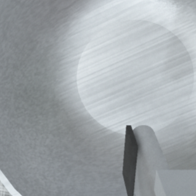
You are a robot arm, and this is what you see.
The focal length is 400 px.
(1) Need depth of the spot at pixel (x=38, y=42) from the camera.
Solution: Around 7.6 inches.
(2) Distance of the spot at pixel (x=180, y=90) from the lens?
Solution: Around 7.7 inches.
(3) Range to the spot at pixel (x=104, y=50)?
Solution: Around 7.8 inches.
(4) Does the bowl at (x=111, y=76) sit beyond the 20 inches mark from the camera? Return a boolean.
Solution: False
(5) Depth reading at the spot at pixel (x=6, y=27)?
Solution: Around 7.0 inches.
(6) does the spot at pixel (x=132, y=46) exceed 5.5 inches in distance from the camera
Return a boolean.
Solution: True
